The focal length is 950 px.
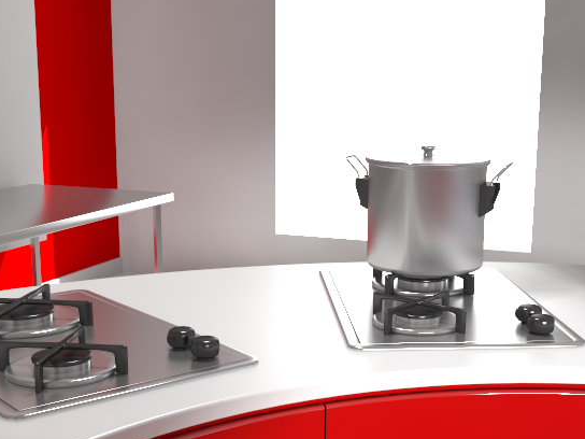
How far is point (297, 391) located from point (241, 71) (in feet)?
14.2

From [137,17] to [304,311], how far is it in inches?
172

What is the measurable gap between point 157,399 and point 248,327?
0.29 m

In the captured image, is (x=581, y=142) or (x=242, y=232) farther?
(x=242, y=232)

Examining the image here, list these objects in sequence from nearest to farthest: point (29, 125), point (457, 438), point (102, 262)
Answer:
point (457, 438) → point (29, 125) → point (102, 262)

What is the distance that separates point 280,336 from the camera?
3.97 feet

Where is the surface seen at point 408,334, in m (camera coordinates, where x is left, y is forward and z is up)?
(-0.15, 1.19, -0.14)

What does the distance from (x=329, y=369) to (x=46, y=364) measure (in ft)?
1.01

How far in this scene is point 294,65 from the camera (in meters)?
5.39

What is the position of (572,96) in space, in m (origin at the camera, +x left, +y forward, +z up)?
(-1.36, 4.60, 0.60)

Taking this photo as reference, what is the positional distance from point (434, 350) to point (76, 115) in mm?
4348

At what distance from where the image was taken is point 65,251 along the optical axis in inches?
204

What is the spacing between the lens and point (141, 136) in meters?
5.52

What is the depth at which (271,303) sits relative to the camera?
1.37 meters

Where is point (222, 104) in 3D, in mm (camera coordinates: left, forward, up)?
(384, 5304, 626)

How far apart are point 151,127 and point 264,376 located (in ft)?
15.0

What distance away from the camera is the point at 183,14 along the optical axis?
5.31 metres

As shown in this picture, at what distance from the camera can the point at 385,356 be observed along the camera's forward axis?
3.68 ft

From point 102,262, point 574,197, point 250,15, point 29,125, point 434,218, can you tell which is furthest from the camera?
point 102,262

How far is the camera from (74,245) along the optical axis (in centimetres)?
526

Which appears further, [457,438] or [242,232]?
[242,232]

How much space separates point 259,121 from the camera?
524cm

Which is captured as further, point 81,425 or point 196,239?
point 196,239
